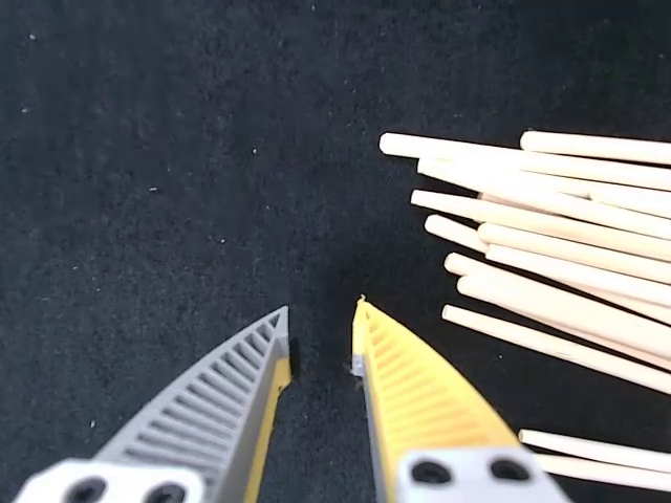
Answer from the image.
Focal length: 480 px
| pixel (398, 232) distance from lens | 13.6 cm |
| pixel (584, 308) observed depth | 13.0 cm |
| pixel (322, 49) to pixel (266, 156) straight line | 3.3 cm |
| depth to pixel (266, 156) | 13.4 cm |
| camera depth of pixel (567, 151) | 13.0 cm |
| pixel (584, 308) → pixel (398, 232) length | 5.4 cm |
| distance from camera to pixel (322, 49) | 13.1 cm |
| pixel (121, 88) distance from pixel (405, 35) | 8.0 cm |
